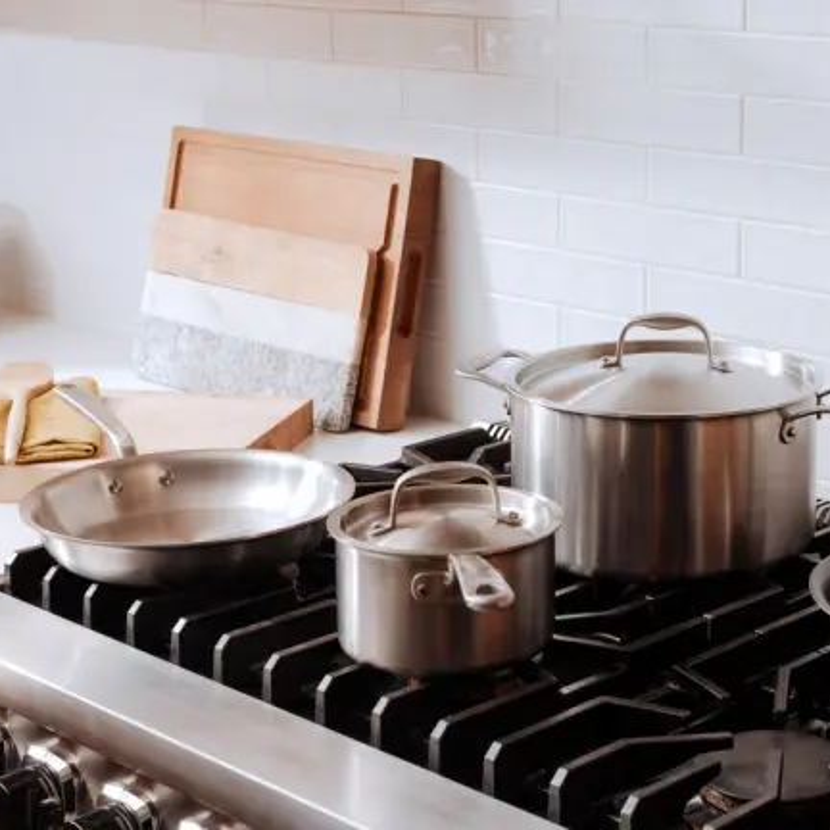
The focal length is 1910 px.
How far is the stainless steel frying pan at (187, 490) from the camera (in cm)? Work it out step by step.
Opposite edges: (56, 394), (355, 484)
True span ≈ 30.8 cm
Span in the image = √((355 - 56)² + (484 - 394)²) = 312 px
Distance = focal length · true span / span in the image = 1910 · 30.8 / 312 = 188.6 cm
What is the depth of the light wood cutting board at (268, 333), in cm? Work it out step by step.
Opposite edges: (141, 298), (364, 342)
True span ≈ 29.2 cm
Span in the image = √((364 - 141)² + (342 - 298)²) = 227 px
Distance = focal length · true span / span in the image = 1910 · 29.2 / 227 = 245.7 cm
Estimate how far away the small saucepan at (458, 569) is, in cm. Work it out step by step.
Opposite edges: (326, 525), (560, 525)
True span ≈ 18.4 cm
Span in the image = 560 - 326 = 234 px
Distance = focal length · true span / span in the image = 1910 · 18.4 / 234 = 150.2 cm
